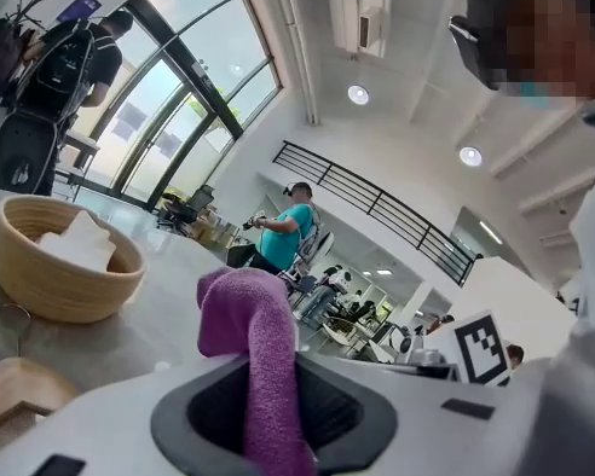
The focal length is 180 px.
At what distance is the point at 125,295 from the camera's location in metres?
0.158

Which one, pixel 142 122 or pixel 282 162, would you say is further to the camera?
pixel 282 162

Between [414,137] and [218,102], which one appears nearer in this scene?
[218,102]

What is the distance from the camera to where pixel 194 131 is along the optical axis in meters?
3.021

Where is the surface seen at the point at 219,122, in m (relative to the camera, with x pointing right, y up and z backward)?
(-1.569, 2.538, -3.431)

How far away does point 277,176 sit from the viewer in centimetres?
499.3

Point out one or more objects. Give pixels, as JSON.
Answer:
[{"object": "cloth", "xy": [266, 394]}]

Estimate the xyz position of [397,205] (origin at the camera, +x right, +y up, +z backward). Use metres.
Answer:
(2.573, 0.859, -4.574)

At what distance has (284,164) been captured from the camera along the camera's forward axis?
5.161 metres

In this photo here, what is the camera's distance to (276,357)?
0.287ft

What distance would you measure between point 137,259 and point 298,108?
20.056 ft

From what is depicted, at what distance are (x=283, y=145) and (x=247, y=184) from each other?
66.56 inches

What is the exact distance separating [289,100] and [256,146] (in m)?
1.611

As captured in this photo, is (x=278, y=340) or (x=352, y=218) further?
(x=352, y=218)

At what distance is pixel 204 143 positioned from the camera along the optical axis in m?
3.420

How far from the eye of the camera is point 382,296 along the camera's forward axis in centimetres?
707.8

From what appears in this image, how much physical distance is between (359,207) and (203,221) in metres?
3.709

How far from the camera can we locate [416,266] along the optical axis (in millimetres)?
4154
